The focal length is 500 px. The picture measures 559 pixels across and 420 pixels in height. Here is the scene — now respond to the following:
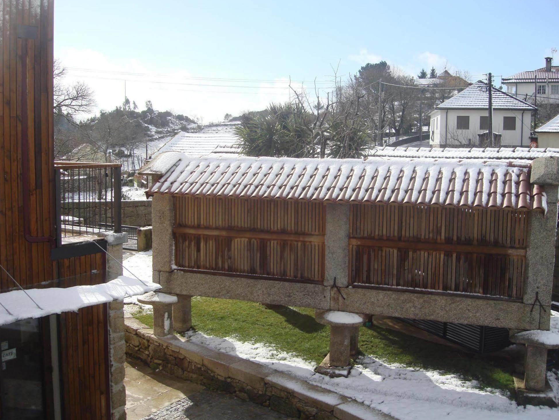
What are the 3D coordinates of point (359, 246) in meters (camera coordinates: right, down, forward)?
(1.21, 0.56, 7.54)

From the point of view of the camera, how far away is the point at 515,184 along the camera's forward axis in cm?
669

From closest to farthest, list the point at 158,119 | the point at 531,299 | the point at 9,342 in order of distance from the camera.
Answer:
the point at 9,342
the point at 531,299
the point at 158,119

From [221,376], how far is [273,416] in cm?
117

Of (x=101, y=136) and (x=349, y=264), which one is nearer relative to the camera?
(x=349, y=264)

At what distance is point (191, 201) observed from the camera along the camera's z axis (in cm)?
833

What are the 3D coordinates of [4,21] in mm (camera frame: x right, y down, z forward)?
(-3034, -2073, 5544)

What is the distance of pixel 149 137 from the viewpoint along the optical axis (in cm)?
5510

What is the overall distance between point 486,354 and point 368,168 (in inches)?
150

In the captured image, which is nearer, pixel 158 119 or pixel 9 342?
pixel 9 342

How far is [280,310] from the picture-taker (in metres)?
10.7

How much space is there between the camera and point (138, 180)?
2902cm

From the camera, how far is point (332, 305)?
7.67 m

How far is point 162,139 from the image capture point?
55.3 m

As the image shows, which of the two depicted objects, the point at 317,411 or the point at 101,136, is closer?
the point at 317,411

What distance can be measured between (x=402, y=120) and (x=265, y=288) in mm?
37135

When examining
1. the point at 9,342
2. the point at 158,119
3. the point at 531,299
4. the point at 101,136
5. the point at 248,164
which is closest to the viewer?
the point at 9,342

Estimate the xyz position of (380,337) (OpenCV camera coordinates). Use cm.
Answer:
(187, 236, 926)

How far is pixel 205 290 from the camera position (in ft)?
27.4

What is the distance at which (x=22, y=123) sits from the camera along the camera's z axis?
5751 millimetres

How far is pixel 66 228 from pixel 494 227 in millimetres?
6000

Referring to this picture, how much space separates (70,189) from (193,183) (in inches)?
539

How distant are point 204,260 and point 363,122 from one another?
8452 millimetres
